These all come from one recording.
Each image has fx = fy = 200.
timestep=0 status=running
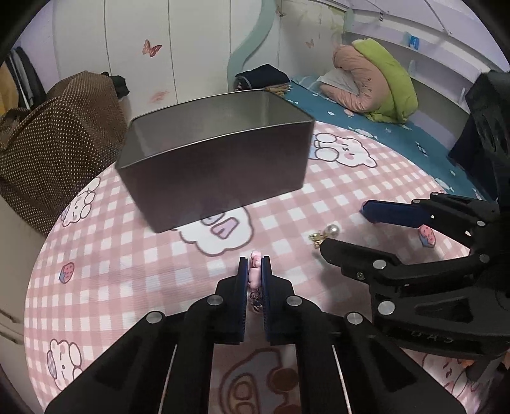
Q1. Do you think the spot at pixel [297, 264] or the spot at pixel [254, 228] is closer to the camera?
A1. spot at pixel [297, 264]

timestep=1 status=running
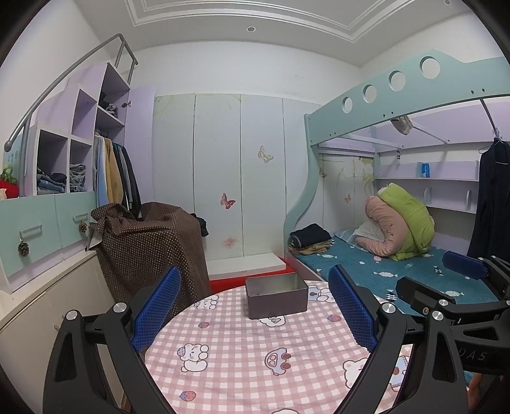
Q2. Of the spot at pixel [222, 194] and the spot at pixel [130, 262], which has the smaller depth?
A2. spot at pixel [130, 262]

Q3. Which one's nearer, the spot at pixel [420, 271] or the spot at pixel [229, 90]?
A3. spot at pixel [420, 271]

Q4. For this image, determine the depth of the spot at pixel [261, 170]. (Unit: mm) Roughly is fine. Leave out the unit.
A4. 1701

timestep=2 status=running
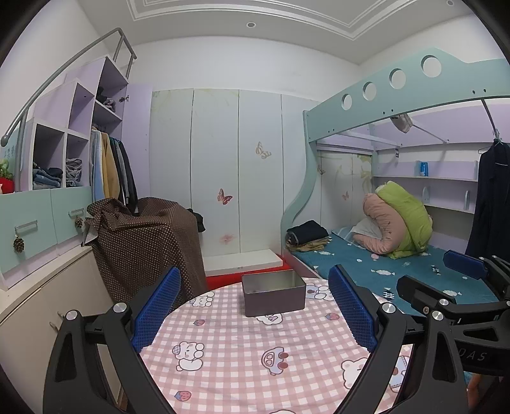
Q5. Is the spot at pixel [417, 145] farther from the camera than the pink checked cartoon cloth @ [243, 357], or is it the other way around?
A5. spot at pixel [417, 145]

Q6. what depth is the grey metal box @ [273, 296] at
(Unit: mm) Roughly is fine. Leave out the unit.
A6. 411

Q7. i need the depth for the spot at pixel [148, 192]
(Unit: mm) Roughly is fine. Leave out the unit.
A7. 1421

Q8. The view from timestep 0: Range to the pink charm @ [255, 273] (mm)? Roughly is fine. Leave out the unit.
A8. 122

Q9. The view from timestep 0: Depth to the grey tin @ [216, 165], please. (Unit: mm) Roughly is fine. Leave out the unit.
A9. 126

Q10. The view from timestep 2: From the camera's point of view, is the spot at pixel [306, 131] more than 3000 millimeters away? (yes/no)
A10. No

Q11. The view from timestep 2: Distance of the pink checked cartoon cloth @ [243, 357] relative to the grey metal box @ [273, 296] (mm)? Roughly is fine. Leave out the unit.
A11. 157

